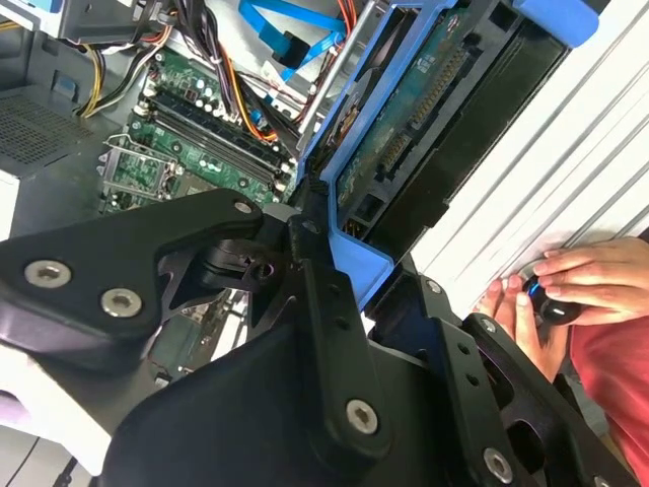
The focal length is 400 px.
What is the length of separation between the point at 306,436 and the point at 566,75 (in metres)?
0.431

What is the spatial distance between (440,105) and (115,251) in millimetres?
88

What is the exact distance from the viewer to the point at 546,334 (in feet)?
1.530

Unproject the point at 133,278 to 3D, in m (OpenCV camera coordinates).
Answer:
(-0.033, 0.006, 0.071)

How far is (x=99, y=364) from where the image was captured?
0.063 metres

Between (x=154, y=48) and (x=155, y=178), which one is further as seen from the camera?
(x=155, y=178)

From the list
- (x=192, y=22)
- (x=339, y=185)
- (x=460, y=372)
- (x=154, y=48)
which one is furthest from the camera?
(x=154, y=48)

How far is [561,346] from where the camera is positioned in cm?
47.8

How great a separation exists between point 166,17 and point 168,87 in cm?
6.8

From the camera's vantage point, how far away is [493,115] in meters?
0.105

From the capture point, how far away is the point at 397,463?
6.5 centimetres

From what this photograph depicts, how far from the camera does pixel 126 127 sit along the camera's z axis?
405mm

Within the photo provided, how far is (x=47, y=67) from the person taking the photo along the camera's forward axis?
38.6cm

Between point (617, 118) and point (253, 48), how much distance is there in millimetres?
359

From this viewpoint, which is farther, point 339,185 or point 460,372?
point 339,185

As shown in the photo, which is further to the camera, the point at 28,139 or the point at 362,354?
the point at 28,139

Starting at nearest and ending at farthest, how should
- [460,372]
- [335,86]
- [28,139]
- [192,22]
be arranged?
[460,372] < [335,86] < [192,22] < [28,139]

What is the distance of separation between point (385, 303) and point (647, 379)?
667 millimetres

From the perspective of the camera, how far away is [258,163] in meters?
0.402

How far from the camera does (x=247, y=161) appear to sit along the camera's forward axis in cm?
40.3

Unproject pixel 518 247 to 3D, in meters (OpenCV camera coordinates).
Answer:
(0.228, 0.006, 0.465)

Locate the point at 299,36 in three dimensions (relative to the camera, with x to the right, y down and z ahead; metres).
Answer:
(-0.021, -0.189, 0.369)

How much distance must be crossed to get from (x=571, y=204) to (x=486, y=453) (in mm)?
449
